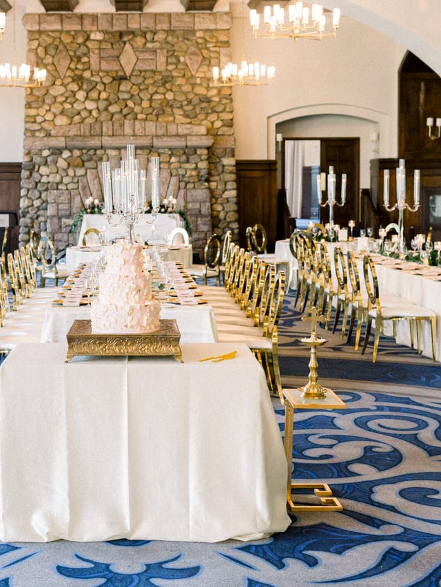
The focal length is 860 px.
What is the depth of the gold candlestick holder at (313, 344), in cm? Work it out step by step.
Endpoints: (314, 307), (313, 399)
Real size ≈ 37.5 cm
Apparent size = √((314 - 313)² + (399 - 307)²) = 92 px
Distance from the camera = focal length × real size / apparent size = 860 × 37.5 / 92 = 350.5 cm
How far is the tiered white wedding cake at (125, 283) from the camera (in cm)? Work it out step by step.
Endpoints: (125, 244), (125, 334)
Real size ≈ 36.5 cm
Apparent size = 334 - 244 = 90 px
Distance from the camera = focal length × real size / apparent size = 860 × 36.5 / 90 = 348.8 cm
